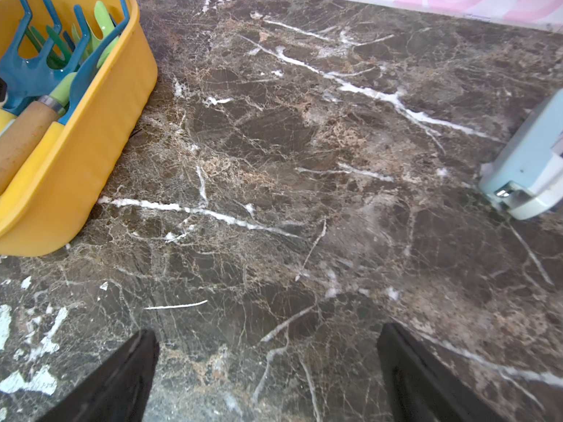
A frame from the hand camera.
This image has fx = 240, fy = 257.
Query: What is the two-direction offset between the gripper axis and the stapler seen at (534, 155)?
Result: right by 190 millimeters, then up by 40 millimeters
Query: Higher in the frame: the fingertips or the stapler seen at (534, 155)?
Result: the stapler seen at (534, 155)
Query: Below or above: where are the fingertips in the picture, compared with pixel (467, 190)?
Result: below
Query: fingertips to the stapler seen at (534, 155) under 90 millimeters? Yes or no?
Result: no
